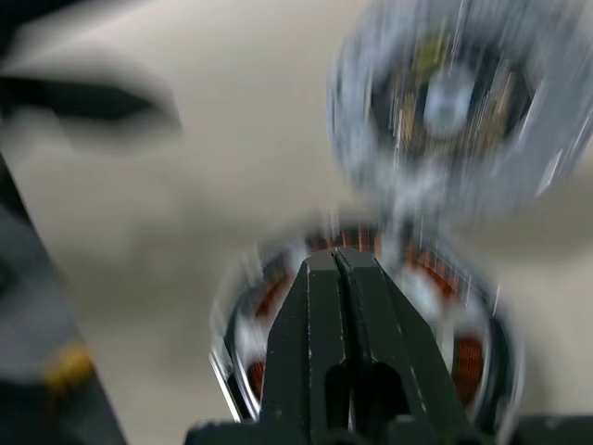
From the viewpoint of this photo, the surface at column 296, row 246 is 14 cm away.
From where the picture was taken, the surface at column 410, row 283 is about 12 cm away.
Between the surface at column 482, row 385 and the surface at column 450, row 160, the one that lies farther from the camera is the surface at column 450, row 160.
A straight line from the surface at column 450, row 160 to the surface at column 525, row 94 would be 3 cm long.
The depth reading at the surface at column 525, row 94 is 12 cm.
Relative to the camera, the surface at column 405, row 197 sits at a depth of 13 cm.
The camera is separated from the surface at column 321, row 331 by 6 cm.
